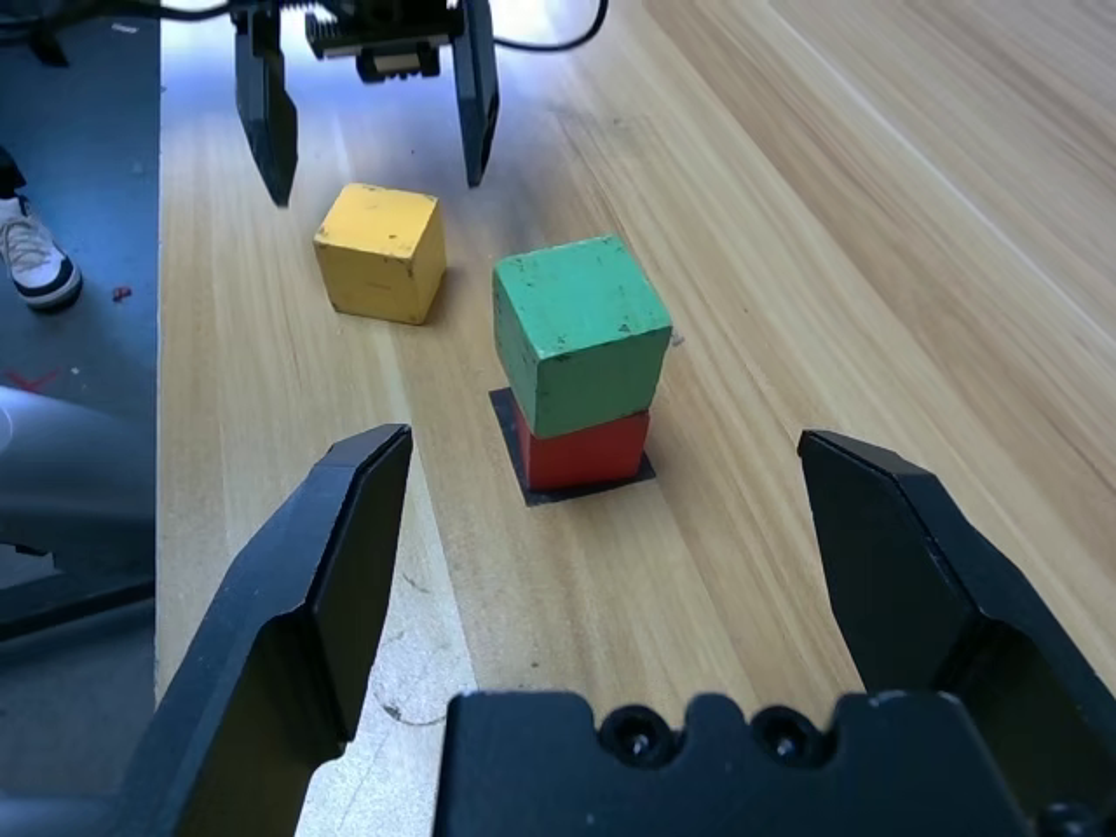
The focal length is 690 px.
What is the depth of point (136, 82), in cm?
171.8
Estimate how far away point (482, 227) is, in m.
0.321
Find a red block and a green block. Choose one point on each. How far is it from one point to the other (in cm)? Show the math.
Red block: pixel (585, 454), depth ~ 22.8 cm
Green block: pixel (585, 333), depth ~ 18.8 cm
Difference in the image plane ~ 3.5 cm
Depth difference = 22.8 - 18.8 = 4.0 cm
Total distance = sqrt(difference in the image plane**2 + depth difference**2) = sqrt(3.5**2 + 4.0**2) = 5.3 cm
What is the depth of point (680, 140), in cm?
37.2
